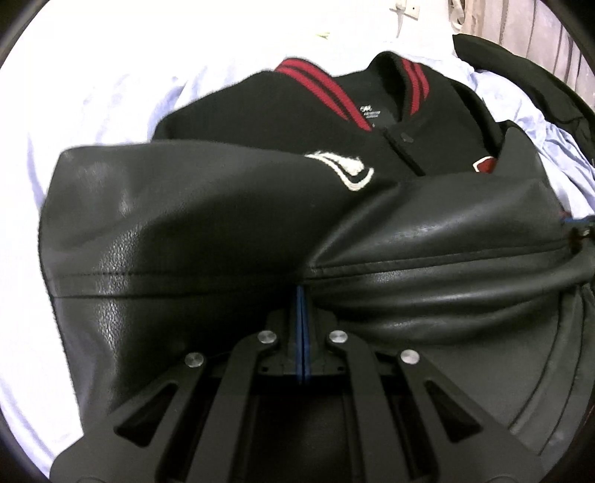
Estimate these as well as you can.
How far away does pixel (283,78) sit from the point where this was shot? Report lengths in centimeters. 15.0 centimeters
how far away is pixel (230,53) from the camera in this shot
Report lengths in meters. 0.252 meters
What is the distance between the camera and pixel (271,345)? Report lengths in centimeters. 7.2 centimeters
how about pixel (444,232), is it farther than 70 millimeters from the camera Yes
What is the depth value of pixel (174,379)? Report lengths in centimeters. 5.5 centimeters
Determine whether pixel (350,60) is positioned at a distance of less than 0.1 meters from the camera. No
